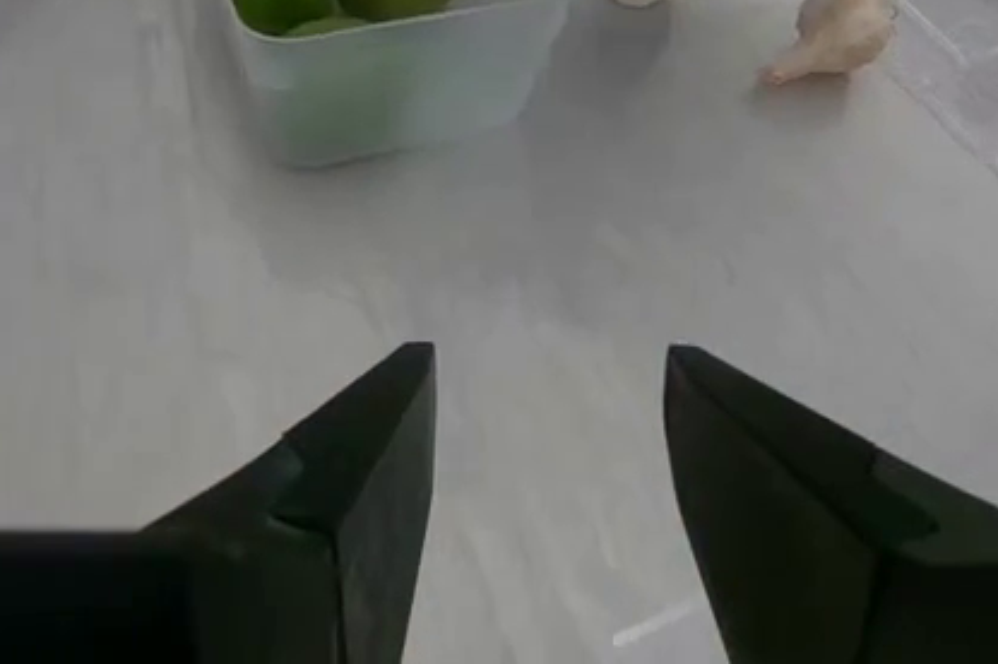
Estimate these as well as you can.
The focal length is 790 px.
end effector to the garlic at pixel <845, 25> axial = 269 millimetres
the garlic at pixel <845, 25> offset from gripper (L/R) = right by 152 millimetres
Up or down in image to aim the jaws at the garlic at pixel <845, 25> = up
